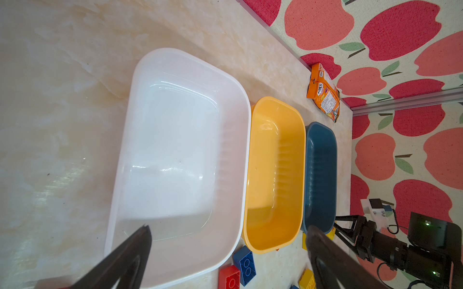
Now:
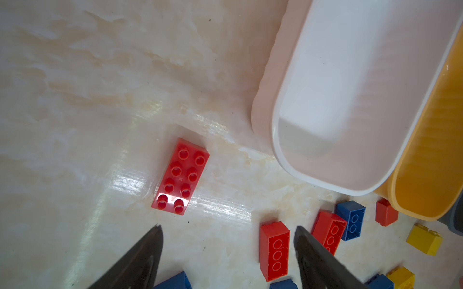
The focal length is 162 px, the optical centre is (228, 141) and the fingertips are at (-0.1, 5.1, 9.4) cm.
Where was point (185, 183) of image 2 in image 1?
out of view
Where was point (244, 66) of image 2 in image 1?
[100, 194]
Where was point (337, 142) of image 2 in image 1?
[212, 211]
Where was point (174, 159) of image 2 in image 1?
out of view
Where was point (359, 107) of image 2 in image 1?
[220, 179]
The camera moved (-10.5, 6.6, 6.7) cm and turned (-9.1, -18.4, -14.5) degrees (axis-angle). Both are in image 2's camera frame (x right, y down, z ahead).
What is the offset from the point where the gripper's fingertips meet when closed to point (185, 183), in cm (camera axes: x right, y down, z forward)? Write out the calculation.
Match in image 1: out of view, so can't triangulate
Estimated depth: about 15.7 cm
Right of the camera: about -4.2 cm
Down from the camera: about 3.8 cm
Offset = (right, down, depth) - fingertips = (-4.2, 3.8, 15.7) - (-0.1, 5.1, 9.4) = (-4.1, -1.3, 6.3) cm
Between the fingers? no
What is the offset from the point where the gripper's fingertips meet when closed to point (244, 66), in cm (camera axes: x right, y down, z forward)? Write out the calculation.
Match in image 1: (100, 194)
Lens distortion: small
Corrected for the turn = (100, 194) rotated by (9.1, 18.4, 14.5) degrees = (167, 139)
Parallax in x = 167 - 244 = -77 px
Pixels from centre = 167 - 228 = -61 px
Depth = (focal length * move right - pixels from centre * move ahead) / parallax = (162 * (-10.5) - (-61) * 6.7) / (-77) = (-1701 - (-408.7)) / (-77) = -1292.3 / (-77) = 16.8 cm
Right of the camera: about 1.7 cm
Down from the camera: about -7.3 cm
Offset = (right, down, depth) - fingertips = (1.7, -7.3, 16.8) - (-0.1, 5.1, 9.4) = (1.8, -12.4, 7.4) cm
Between the fingers? no
